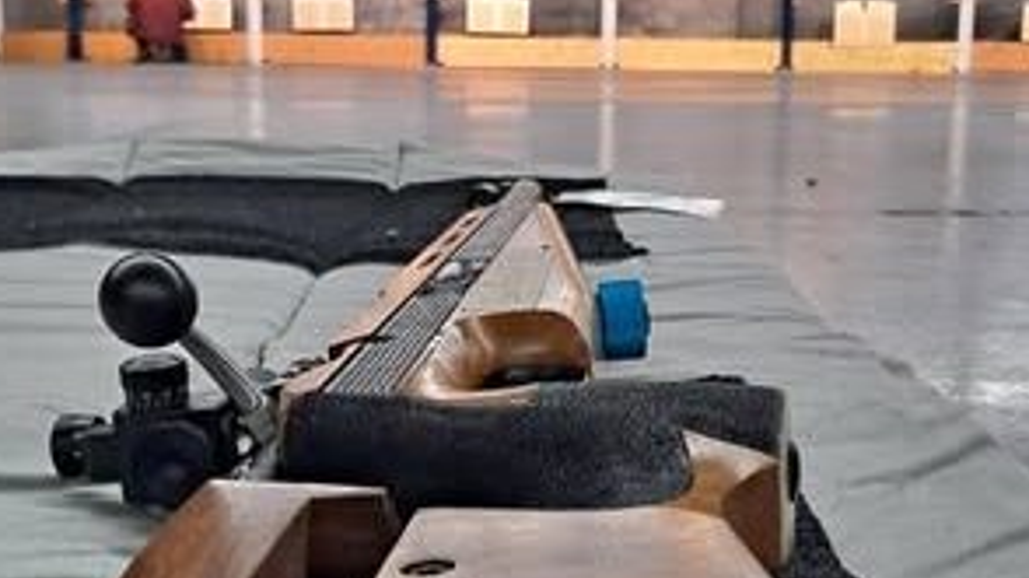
The round bolt knob at column 148, row 299 width? Measure in centimeters.
2.8 cm
please estimate depth for the round bolt knob at column 148, row 299
Measure in centimeters.
87.3 cm
